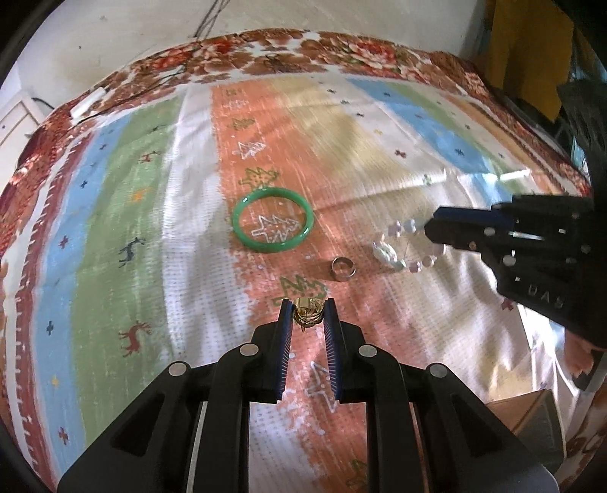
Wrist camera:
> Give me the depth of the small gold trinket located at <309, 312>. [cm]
12.1 cm
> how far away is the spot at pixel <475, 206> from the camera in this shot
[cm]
24.3 cm
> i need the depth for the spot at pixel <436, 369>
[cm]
6.3 cm
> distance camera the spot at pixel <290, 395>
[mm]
133 mm
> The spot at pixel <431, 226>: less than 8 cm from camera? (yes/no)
no
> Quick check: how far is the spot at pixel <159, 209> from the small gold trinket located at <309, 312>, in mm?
192 mm
